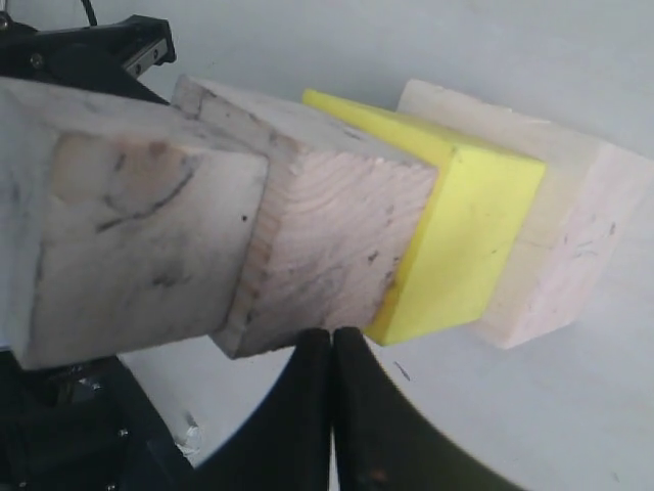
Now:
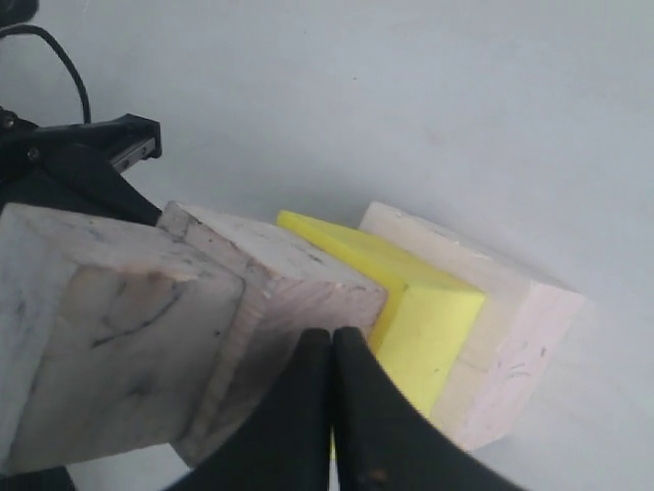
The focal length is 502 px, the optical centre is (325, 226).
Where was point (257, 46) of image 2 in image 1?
out of view
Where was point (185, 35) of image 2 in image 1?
out of view
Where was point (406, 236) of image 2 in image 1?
[449, 113]
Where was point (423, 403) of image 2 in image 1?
[481, 288]
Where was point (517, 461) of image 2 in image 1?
[586, 346]
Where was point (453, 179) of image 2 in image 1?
[499, 52]
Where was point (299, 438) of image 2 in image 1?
on the gripper
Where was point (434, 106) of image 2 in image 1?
out of view
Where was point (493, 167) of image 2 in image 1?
[545, 30]
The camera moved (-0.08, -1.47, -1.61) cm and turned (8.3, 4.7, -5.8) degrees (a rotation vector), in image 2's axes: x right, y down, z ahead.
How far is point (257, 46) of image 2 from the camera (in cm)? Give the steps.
Match in image 1: out of view, so can't triangulate
Depth by eye ≈ 42.9 cm
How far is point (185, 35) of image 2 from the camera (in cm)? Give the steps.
Match in image 1: out of view, so can't triangulate
Depth by eye ≈ 50.7 cm
